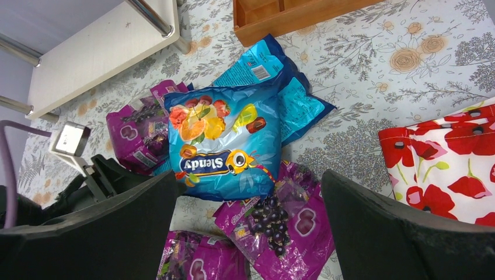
### Quick one: is the blue bag @ (224, 143) under 9 centimetres wide?
No.

### Depth of the blue bag @ (224, 143) from the viewer, in cm?
~35.4 centimetres.

